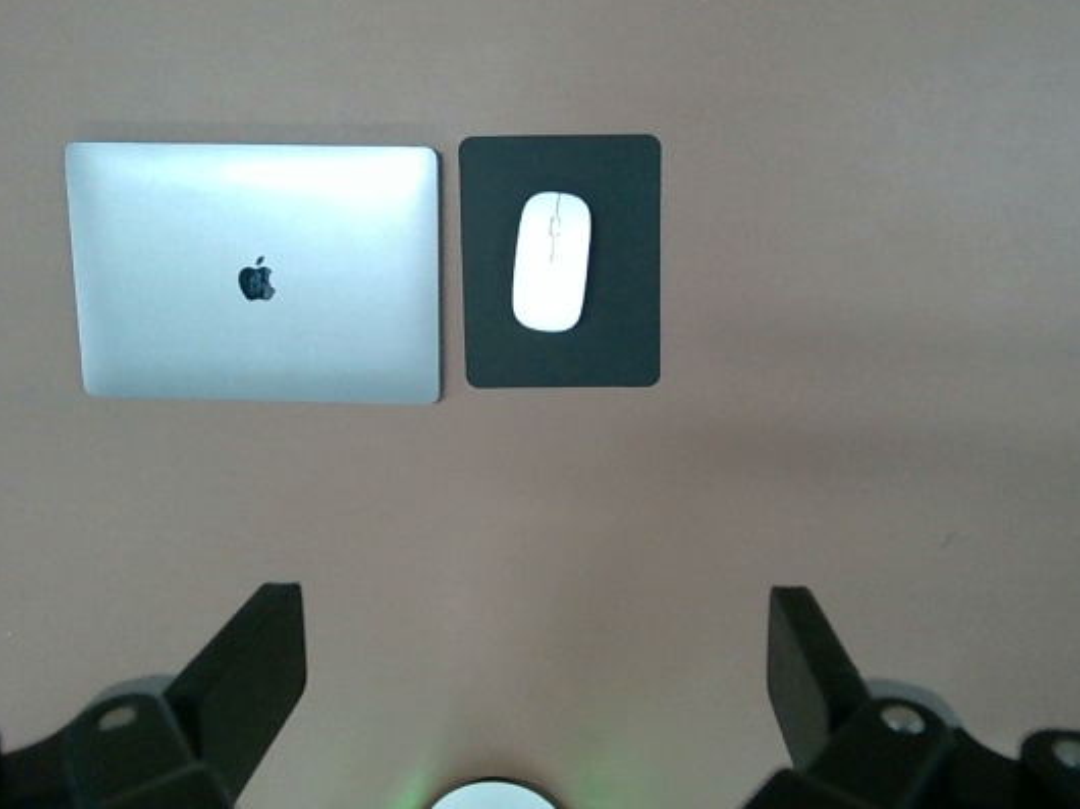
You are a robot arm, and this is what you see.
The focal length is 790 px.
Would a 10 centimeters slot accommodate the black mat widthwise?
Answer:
No.
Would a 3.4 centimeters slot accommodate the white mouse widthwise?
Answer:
No.
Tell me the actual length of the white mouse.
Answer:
About 11.2 centimeters.
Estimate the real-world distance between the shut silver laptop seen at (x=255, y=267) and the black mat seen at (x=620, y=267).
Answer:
About 30.1 centimeters.
